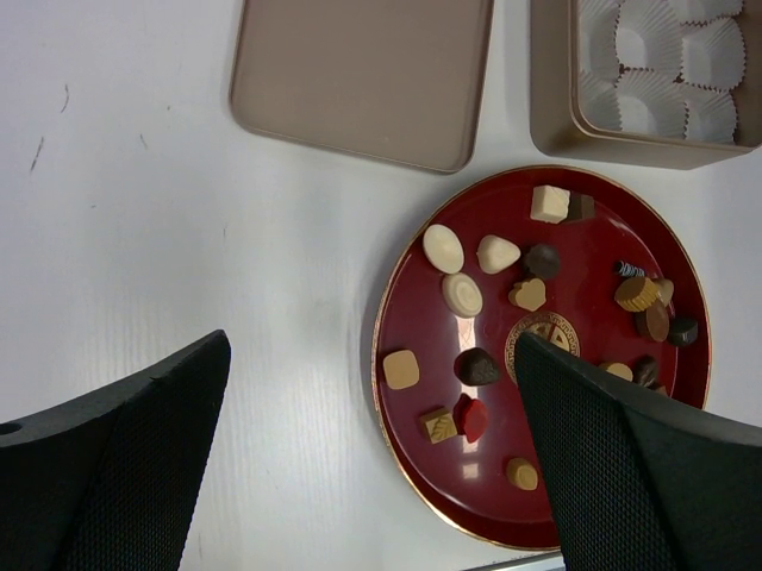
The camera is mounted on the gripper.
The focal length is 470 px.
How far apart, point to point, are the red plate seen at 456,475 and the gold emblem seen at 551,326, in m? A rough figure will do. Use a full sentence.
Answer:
The direct distance between the red plate seen at 456,475 and the gold emblem seen at 551,326 works out to 0.14 meters.
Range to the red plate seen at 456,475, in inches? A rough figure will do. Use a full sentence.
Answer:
The depth of the red plate seen at 456,475 is 14 inches.
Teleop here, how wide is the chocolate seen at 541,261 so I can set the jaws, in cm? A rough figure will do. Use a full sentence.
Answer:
The chocolate seen at 541,261 is approximately 3 centimeters in width.
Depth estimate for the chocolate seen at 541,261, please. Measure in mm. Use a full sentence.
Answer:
Looking through the camera, the chocolate seen at 541,261 is about 364 millimeters away.
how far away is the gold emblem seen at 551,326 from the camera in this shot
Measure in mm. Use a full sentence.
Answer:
The gold emblem seen at 551,326 is at a depth of 387 millimeters.
